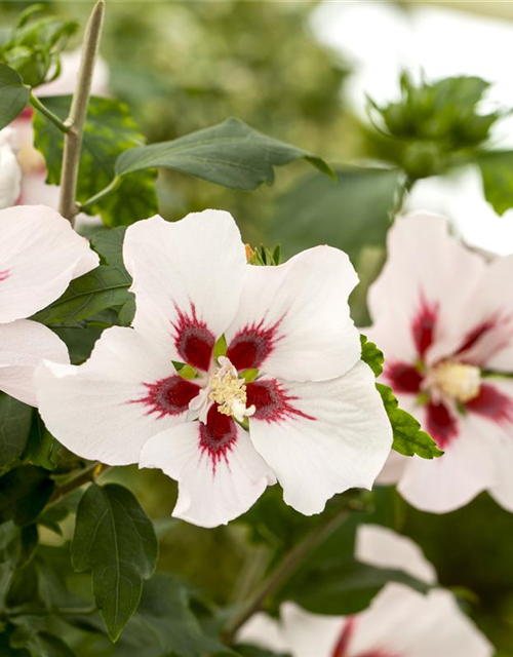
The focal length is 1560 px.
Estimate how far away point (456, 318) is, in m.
0.56
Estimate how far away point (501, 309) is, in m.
0.56
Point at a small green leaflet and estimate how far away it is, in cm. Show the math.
Position in the image: (221, 155)
Edge pixels: (120, 155), (329, 167)
Size in pixels = √((329 − 120)² + (167 − 155)²) = 209 px
Real size ≈ 6.5 cm
Distance = focal length × real size / size in pixels = 1560 × 6.5 / 209 = 48.5 cm
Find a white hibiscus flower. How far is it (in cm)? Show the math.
Position in the image: (219, 404)
Edge pixels: (40, 368), (388, 423)
Size in pixels = √((388 − 40)² + (423 − 368)²) = 352 px
Real size ≈ 9.4 cm
Distance = focal length × real size / size in pixels = 1560 × 9.4 / 352 = 41.7 cm
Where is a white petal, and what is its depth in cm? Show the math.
Position in the image: (107, 397)
Edge pixels: (56, 437), (165, 351)
Size in pixels = √((165 − 56)² + (437 − 351)²) = 139 px
Real size ≈ 3.6 cm
Distance = focal length × real size / size in pixels = 1560 × 3.6 / 139 = 40.4 cm
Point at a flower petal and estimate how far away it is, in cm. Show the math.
Position in the image: (187, 280)
Edge pixels: (187, 217), (189, 362)
Size in pixels = √((189 − 187)² + (362 − 217)²) = 145 px
Real size ≈ 3.9 cm
Distance = focal length × real size / size in pixels = 1560 × 3.9 / 145 = 42.0 cm
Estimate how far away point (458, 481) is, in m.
0.54
